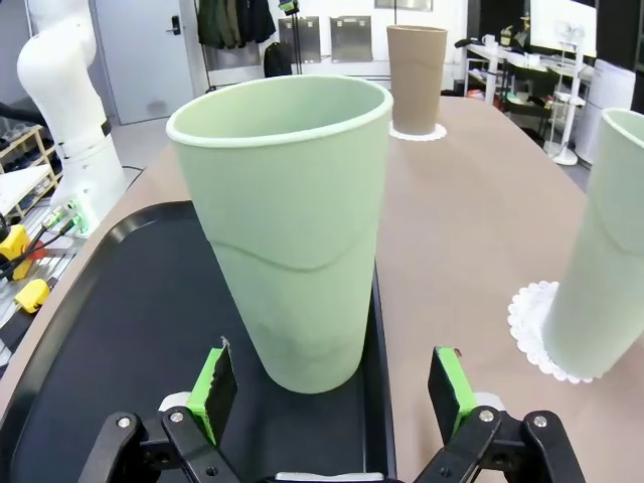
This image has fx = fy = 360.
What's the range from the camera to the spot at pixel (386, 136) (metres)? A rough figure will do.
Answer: approx. 0.12 m
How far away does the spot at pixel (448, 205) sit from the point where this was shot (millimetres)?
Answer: approx. 354 mm
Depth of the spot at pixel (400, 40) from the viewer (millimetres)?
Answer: approx. 413 mm
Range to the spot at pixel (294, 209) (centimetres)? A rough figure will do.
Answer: approx. 11 cm
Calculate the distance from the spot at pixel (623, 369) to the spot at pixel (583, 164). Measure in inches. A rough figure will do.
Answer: approx. 116 in
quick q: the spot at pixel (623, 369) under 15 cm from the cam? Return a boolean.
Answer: false
